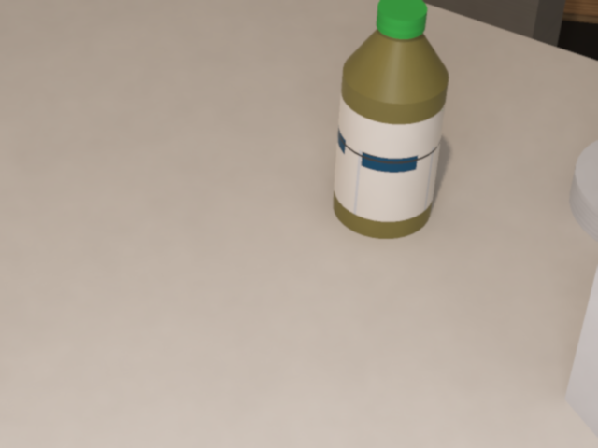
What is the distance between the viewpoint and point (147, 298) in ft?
2.761

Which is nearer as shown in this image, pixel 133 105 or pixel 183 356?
pixel 183 356

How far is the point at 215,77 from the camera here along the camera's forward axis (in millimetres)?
1029

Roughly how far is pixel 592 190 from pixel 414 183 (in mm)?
126

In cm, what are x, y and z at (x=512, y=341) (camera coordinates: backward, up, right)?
(-82.6, -7.1, 13.0)

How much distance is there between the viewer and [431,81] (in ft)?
2.719

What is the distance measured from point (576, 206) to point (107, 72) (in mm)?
365

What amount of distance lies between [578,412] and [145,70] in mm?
436

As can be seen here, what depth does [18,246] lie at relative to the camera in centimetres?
87.3

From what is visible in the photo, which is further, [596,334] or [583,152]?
[583,152]

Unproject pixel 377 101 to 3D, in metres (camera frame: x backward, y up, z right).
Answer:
(-0.825, 0.075, 0.047)

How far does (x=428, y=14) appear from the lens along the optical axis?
3.641 feet

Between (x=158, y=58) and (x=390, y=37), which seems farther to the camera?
(x=158, y=58)

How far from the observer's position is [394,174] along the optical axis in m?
0.858

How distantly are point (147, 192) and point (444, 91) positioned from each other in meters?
0.217

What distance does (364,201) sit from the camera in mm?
877

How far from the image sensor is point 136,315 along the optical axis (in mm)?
829

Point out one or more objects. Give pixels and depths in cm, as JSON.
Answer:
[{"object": "bottle", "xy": [390, 126], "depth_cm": 83.4}]
